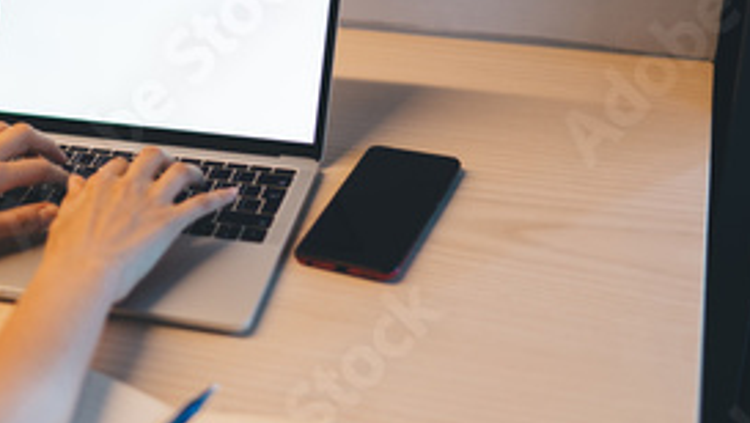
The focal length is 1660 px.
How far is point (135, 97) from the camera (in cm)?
143.7
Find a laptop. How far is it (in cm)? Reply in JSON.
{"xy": [160, 78], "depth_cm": 143.3}
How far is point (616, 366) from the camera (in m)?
1.120
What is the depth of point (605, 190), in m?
1.333
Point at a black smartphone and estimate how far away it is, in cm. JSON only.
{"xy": [380, 212], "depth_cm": 129.6}
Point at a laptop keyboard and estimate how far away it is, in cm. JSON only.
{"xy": [215, 177], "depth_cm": 136.5}
